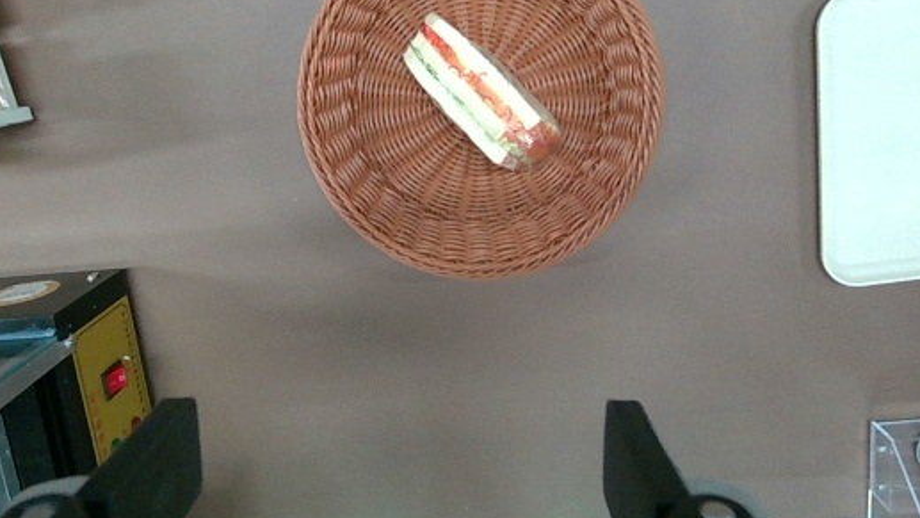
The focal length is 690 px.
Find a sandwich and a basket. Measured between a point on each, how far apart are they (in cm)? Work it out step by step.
Sandwich: at (481, 93), depth ≈ 51.0 cm
Basket: at (367, 171), depth ≈ 60.6 cm
Gap in the image plane ≈ 11.1 cm
Depth gap = 60.6 - 51.0 = 9.6 cm
Distance = √(gap in the image plane² + depth gap²) = √(11.1² + 9.6²) = 14.7 cm
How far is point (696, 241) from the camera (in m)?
0.63
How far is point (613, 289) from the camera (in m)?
0.64
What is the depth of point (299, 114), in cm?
56.3
